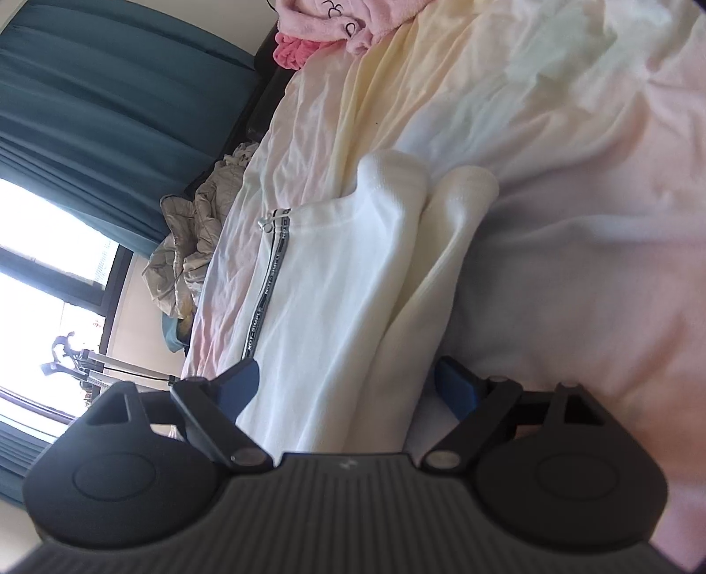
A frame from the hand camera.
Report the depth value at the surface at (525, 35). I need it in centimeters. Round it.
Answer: Maybe 16cm.
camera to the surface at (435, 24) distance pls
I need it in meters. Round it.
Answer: Approximately 0.25m.
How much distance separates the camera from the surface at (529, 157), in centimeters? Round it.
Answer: Somewhere near 14cm.
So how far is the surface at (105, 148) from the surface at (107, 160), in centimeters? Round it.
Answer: Best guess: 7cm.
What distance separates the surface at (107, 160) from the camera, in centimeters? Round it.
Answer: Looks like 121cm.
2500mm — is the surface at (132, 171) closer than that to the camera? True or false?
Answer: true
